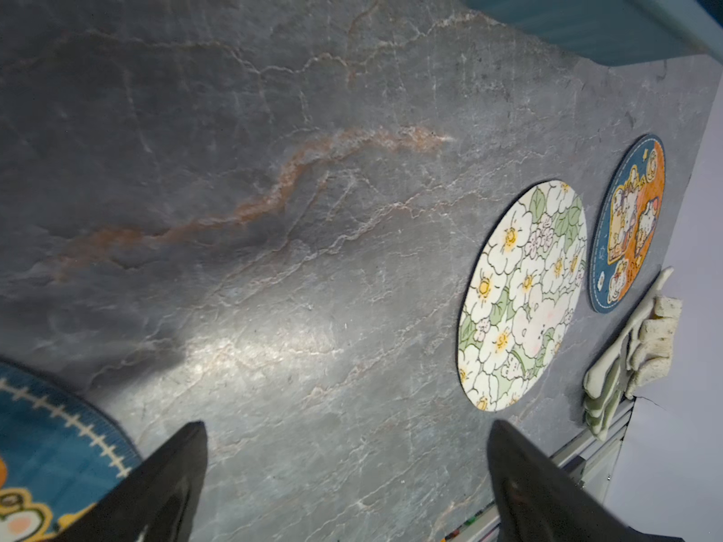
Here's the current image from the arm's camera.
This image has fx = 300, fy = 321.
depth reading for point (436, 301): 19 cm.
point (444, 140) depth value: 16 cm.
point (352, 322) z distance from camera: 16 cm.
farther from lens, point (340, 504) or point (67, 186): Point (340, 504).
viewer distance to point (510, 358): 26 cm.
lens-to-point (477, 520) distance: 30 cm.
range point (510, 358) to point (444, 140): 18 cm.
